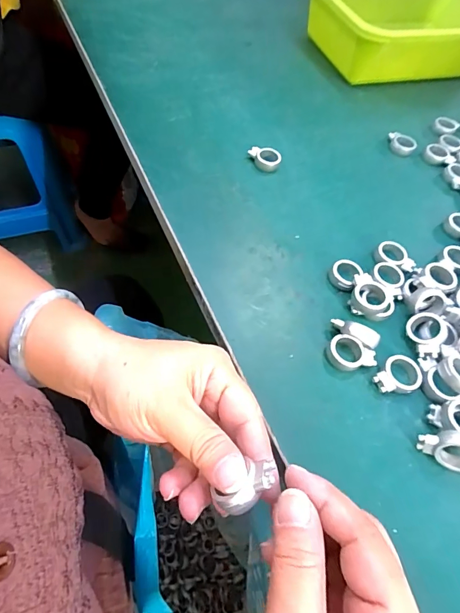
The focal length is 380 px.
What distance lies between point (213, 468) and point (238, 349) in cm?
10.7

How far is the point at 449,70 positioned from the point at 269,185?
1.155 feet

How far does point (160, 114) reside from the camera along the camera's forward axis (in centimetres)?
40.6

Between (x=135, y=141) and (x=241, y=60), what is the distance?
239 mm

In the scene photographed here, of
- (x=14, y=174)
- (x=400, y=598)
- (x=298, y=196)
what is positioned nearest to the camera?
(x=400, y=598)

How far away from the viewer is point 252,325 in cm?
30.1

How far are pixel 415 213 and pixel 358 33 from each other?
0.230m

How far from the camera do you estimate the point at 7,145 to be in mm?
1088

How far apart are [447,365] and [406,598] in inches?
6.91

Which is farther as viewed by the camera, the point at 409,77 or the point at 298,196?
the point at 409,77

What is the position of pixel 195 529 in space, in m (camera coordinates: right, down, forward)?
(-0.077, 0.434, 0.790)

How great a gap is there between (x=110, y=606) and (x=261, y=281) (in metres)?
0.260

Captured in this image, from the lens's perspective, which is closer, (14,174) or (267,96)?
(267,96)

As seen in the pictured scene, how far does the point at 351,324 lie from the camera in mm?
291

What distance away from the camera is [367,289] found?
323mm

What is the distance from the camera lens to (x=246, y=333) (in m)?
0.296

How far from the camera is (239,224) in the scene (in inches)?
13.58

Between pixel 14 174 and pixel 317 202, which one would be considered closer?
pixel 317 202

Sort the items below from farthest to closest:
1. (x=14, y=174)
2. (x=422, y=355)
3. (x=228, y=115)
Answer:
1. (x=14, y=174)
2. (x=228, y=115)
3. (x=422, y=355)

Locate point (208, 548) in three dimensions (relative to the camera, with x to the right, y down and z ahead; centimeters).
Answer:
(-5.1, 46.3, 78.1)

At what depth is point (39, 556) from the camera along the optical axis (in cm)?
17.2

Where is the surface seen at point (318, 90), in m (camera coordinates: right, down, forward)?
(0.114, -0.293, 0.508)

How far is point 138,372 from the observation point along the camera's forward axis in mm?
206
